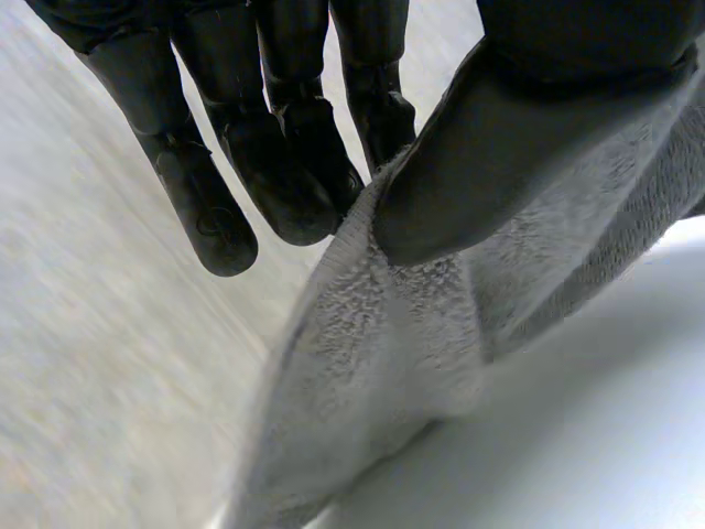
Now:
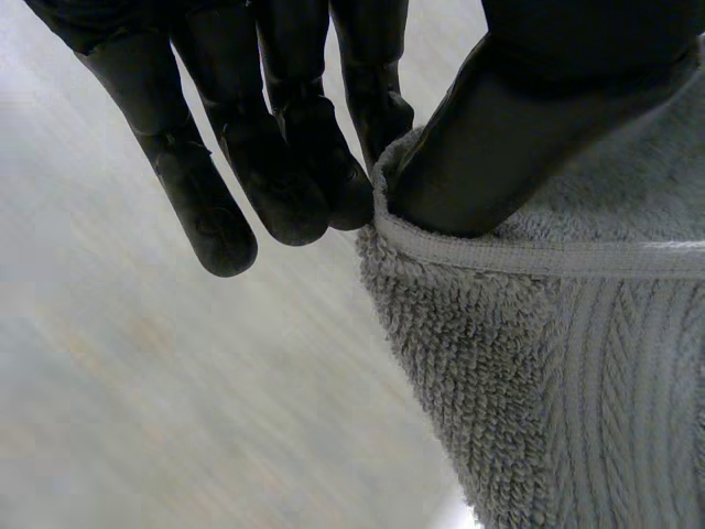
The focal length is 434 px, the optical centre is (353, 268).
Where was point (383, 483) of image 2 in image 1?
[138, 468]
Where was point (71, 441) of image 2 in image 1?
out of view
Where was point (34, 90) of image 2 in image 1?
out of view
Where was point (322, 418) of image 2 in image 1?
[80, 398]
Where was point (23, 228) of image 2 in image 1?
out of view
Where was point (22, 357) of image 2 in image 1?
out of view
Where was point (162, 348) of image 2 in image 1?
out of view
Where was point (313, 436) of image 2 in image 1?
[66, 416]
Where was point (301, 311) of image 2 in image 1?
[78, 290]
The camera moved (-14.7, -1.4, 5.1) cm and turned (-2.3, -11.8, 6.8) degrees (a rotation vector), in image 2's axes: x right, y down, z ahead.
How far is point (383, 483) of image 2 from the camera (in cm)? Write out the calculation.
Same point in image 1: (138, 468)
Lens distortion: small
Corrected for the turn = (138, 468) rotated by (2.3, 11.8, -6.8) degrees = (264, 451)
Parallax in x = 264 - 383 = -119 px
Pixels from centre = 264 - 353 = -89 px
Depth = (focal length * move right - pixels from centre * move ahead) / parallax = (434 * (-14.7) - (-89) * 5.1) / (-119) = (-6379.8 - (-453.9)) / (-119) = -5925.9 / (-119) = 49.8 cm
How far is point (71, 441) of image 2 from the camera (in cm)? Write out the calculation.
Same point in image 1: out of view, so can't triangulate
Depth: about 41.3 cm
